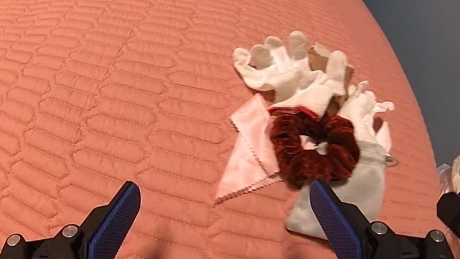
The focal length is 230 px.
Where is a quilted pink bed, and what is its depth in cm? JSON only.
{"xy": [108, 59], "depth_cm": 23.2}
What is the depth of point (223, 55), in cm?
26.5
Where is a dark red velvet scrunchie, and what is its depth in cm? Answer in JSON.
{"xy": [314, 150], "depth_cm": 18.2}
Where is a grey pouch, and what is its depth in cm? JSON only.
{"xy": [344, 191], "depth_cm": 16.6}
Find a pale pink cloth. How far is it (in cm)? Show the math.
Location: (250, 153)
Edge pixels: (235, 111), (248, 191)
Apparent size = √((248 - 235)² + (191 - 111)²) = 81 px
True size ≈ 7.4 cm
Depth = focal length × true size / apparent size = 230 × 7.4 / 81 = 21.0 cm
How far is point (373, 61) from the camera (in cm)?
34.6
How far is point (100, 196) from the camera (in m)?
0.158
